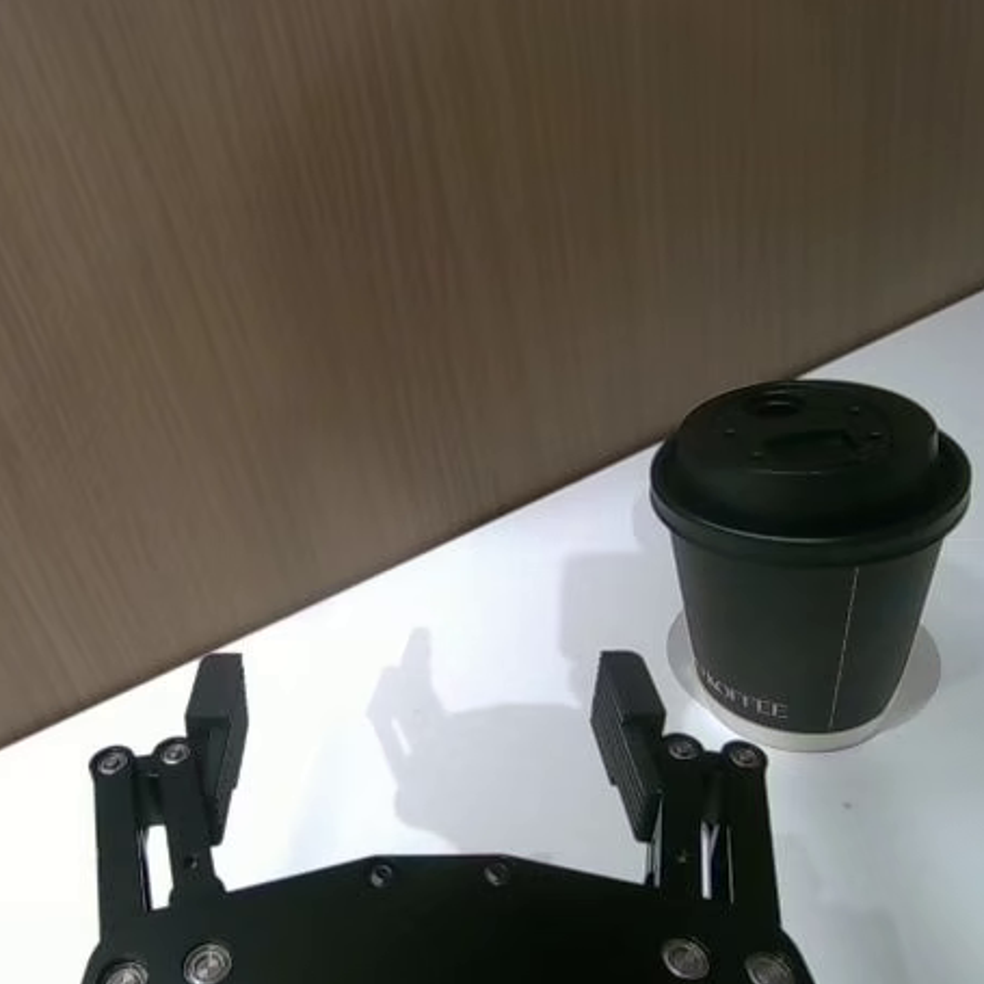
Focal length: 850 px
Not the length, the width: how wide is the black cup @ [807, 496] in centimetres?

8.5 cm

